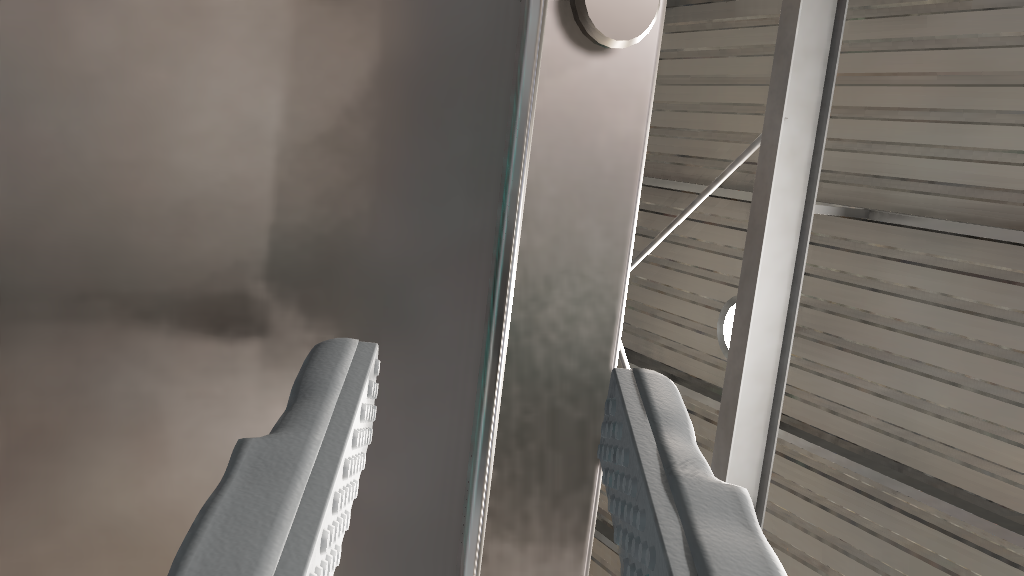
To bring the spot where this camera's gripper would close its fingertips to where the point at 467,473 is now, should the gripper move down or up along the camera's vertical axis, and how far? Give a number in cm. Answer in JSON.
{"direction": "down", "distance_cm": 2.1}

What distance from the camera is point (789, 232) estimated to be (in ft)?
17.542

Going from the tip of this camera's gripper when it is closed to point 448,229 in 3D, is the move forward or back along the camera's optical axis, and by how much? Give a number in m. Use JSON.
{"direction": "forward", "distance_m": 0.035}

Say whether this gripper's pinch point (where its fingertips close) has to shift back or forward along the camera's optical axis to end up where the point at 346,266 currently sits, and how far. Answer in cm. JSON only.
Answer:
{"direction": "forward", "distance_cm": 2.6}

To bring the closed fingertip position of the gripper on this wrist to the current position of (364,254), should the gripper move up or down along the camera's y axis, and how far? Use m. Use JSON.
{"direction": "up", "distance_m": 0.026}

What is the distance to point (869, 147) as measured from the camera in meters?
5.823

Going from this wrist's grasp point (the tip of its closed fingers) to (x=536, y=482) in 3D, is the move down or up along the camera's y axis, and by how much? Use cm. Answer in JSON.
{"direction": "down", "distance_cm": 2.6}

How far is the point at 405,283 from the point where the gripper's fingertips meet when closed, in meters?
0.043

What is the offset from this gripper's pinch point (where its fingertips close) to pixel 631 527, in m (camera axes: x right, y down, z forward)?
(0.020, 0.014, -0.033)

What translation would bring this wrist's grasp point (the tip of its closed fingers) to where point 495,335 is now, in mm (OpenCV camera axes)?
(1, -11, 4)

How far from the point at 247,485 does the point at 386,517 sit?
0.096 meters

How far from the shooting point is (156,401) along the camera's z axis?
0.181m

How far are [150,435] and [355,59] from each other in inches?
3.19

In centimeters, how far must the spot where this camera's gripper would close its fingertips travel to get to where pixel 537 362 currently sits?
5.2

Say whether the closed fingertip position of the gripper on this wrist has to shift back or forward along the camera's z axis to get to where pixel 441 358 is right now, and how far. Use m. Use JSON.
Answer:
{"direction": "forward", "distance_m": 0.040}

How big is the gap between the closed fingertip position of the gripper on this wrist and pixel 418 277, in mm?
43

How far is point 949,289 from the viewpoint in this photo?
17.326 feet

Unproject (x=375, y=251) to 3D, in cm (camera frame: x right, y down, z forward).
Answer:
(-2.8, -0.7, 19.6)

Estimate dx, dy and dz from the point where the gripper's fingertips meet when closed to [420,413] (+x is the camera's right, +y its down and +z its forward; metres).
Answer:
(-0.016, 0.008, 0.040)

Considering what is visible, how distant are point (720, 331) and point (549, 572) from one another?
638.2 centimetres
